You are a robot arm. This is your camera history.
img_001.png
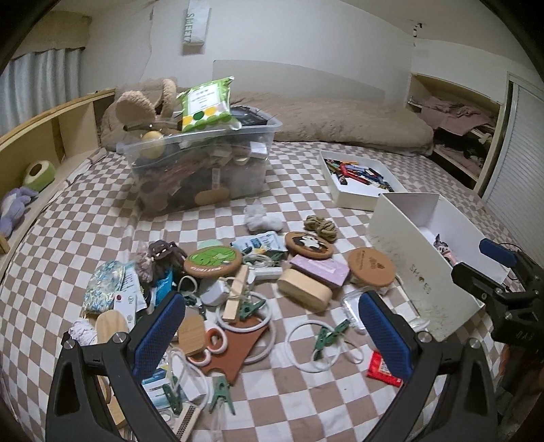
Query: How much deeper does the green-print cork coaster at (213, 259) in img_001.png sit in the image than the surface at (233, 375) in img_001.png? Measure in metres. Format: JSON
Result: {"value_m": 0.117}
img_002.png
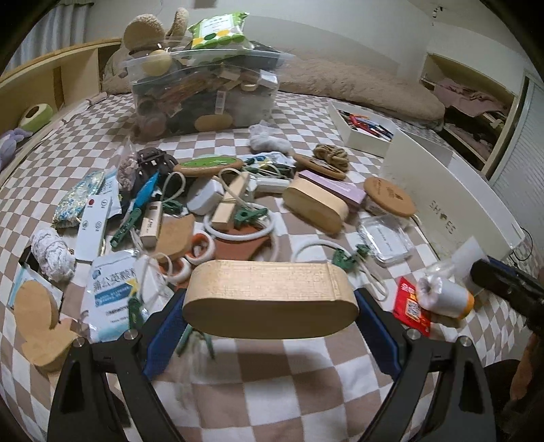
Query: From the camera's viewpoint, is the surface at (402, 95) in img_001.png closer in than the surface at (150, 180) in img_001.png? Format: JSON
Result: {"value": false}
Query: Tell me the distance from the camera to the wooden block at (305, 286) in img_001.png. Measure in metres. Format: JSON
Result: {"value_m": 0.296}
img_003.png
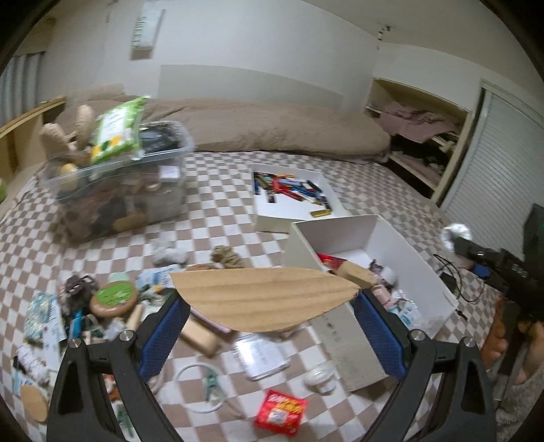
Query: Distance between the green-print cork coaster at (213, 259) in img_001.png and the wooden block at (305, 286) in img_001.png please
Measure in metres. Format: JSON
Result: {"value_m": 0.150}
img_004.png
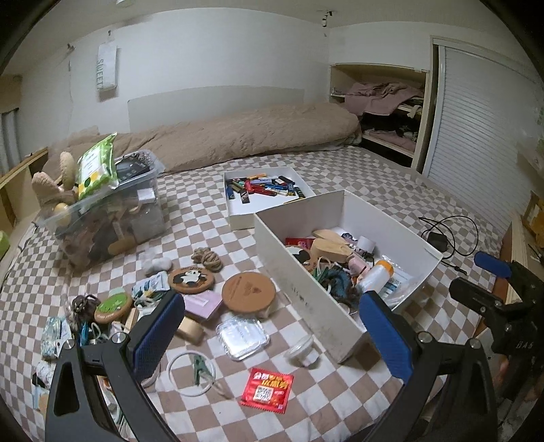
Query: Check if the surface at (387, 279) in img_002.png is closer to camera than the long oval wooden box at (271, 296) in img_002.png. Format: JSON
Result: {"value": false}
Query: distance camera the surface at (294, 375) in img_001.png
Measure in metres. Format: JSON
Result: {"value_m": 0.223}
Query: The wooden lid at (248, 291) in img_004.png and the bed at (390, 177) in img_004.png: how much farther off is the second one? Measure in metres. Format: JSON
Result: {"value_m": 0.510}
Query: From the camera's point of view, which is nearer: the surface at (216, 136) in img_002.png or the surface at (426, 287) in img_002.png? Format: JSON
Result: {"value": "surface at (426, 287) in img_002.png"}
